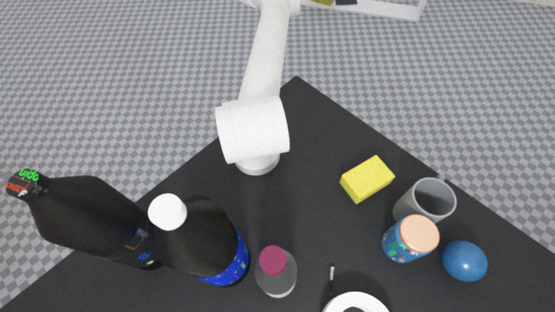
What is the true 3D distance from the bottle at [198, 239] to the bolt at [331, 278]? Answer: about 12 inches
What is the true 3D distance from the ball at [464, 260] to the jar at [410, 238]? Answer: about 4 inches
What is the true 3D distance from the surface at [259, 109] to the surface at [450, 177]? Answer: about 54 inches
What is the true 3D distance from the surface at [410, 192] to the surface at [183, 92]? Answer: about 61 inches
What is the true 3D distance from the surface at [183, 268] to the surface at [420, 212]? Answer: about 15 inches
